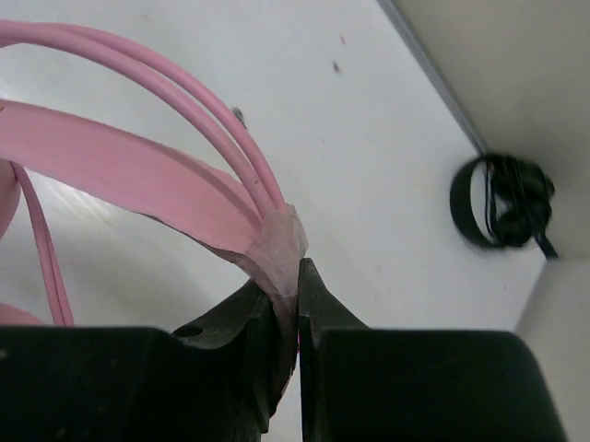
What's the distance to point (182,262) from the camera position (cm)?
37.0 cm
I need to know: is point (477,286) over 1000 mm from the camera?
no
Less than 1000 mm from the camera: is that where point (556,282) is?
yes
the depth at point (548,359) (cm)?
55.8 cm
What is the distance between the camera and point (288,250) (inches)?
4.4 in
